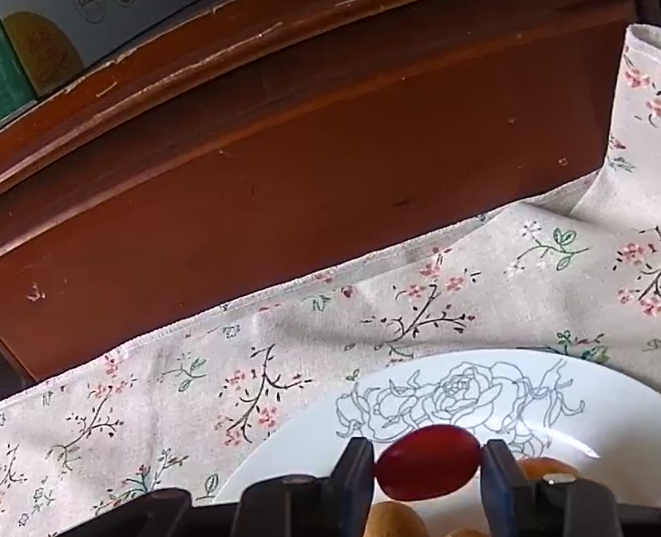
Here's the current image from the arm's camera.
What's the distance to point (96, 440) from the camera position?
31.4 cm
Estimate the distance between the camera and point (481, 65).
25.9 cm
what is distance of the red fruit at (428, 473) to the camera
13.1 cm
What distance separates point (648, 210) from the camera?
26.5 cm
